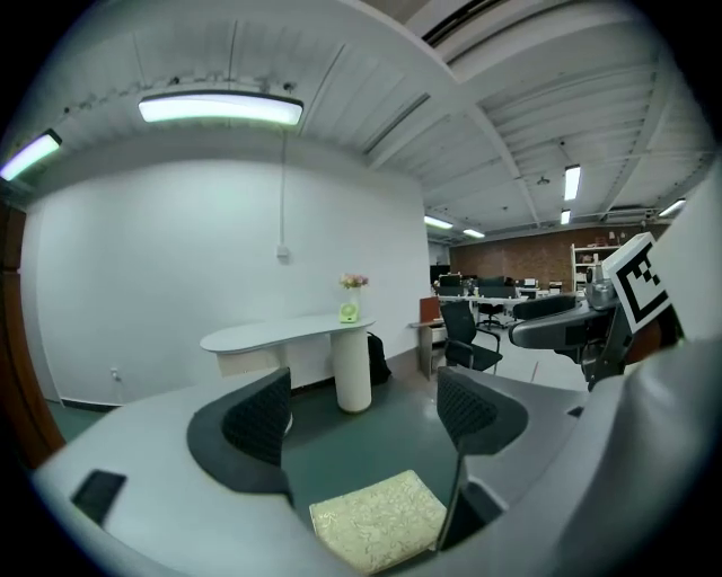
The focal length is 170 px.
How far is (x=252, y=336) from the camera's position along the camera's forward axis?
89.0 centimetres

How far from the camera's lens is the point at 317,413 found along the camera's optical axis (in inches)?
45.31

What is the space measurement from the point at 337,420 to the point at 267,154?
2.301 meters

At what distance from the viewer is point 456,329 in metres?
1.718

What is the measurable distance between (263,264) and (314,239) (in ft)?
1.606

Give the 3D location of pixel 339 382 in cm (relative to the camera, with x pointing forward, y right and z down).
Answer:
(118.5, -19.0, 72.8)

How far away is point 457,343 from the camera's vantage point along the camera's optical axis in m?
1.534

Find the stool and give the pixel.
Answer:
(378, 517)

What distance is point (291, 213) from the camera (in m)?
1.348

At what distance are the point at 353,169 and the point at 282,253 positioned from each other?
1220 mm

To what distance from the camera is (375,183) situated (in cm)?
182.4

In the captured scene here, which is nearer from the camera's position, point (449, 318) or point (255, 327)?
point (255, 327)

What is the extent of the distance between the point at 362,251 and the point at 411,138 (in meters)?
1.244

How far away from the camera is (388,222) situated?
193.7 cm

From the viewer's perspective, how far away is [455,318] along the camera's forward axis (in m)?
1.779

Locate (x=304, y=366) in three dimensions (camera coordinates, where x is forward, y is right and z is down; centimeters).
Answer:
(141.2, -54.3, 72.5)

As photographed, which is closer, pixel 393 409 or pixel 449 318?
pixel 393 409

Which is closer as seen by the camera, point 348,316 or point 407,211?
point 348,316
